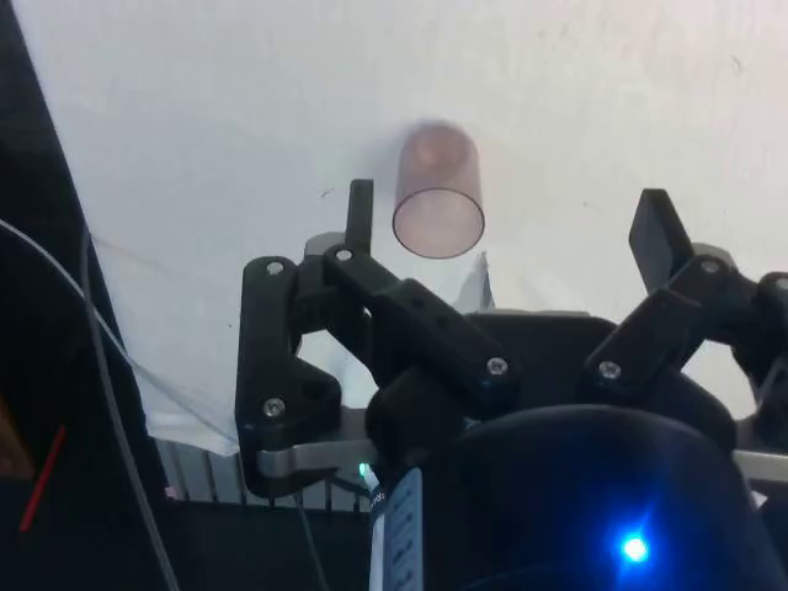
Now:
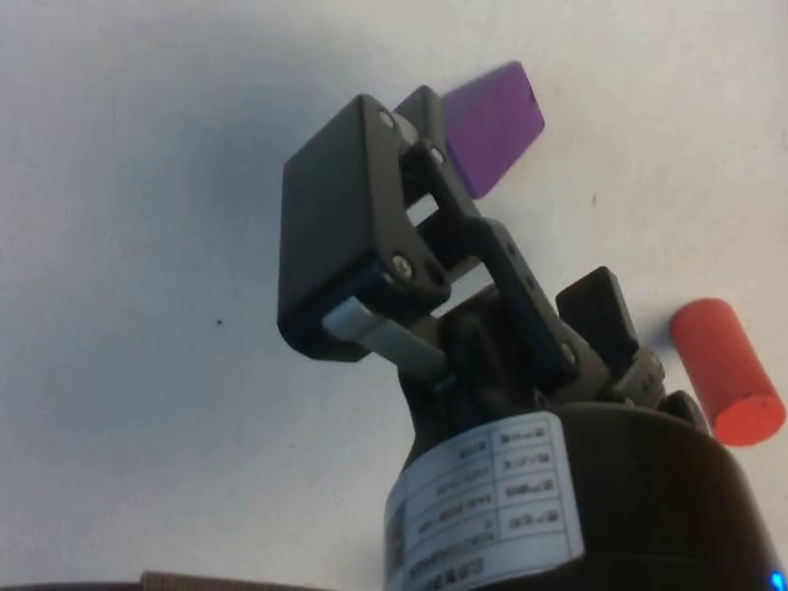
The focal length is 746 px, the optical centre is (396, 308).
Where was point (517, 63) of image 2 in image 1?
out of view
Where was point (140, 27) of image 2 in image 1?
out of view
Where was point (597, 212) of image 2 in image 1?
out of view
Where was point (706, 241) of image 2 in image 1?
out of view
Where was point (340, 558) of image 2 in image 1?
[352, 162]
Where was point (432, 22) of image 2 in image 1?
out of view
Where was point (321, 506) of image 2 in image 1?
[334, 108]
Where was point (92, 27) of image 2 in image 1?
out of view
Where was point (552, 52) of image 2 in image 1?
out of view
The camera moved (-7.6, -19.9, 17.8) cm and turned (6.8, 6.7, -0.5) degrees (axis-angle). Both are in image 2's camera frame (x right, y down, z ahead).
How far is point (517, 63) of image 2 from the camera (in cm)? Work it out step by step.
Same point in image 1: out of view, so can't triangulate
Estimated depth ≈ 25.8 cm
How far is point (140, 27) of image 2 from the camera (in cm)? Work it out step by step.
Same point in image 1: out of view, so can't triangulate
Estimated depth ≈ 24.8 cm
